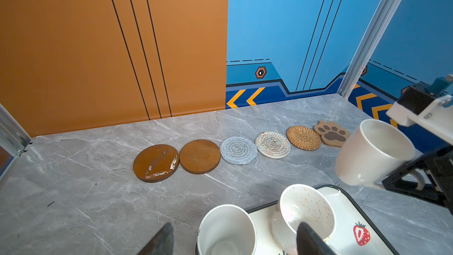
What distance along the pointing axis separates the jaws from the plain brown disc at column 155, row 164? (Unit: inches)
11.4 in
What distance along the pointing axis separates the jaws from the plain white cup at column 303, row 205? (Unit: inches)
7.0 in
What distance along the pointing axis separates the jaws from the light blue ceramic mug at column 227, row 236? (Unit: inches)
5.4 in
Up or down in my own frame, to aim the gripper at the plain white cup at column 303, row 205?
down
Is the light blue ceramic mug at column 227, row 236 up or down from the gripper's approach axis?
down
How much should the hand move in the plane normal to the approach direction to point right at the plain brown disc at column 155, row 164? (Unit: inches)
7.7 in to the left; 6.4 in down
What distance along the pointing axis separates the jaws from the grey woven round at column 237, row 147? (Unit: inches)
14.3 in
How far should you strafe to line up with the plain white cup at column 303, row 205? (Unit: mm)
136 mm to the right
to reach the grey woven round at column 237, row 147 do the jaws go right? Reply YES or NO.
YES
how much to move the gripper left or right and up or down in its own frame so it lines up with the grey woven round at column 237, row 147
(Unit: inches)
0.4 in to the right; 6.3 in down
